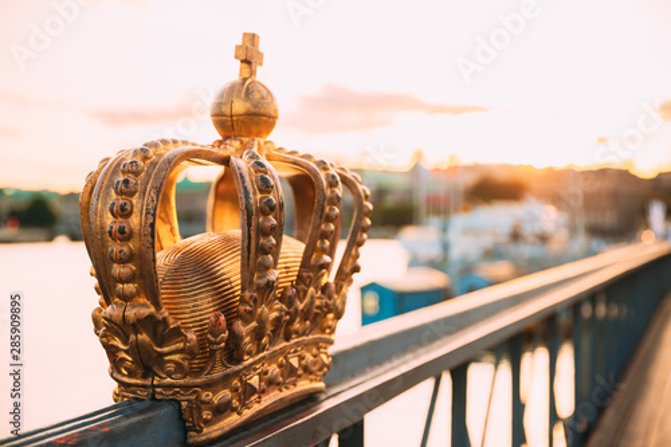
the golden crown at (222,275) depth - 1.36 m.
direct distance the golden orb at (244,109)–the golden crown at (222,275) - 0.30 m.
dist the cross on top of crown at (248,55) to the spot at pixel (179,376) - 0.55 m.
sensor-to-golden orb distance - 1.50 m.
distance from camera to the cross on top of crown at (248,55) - 1.54 m.
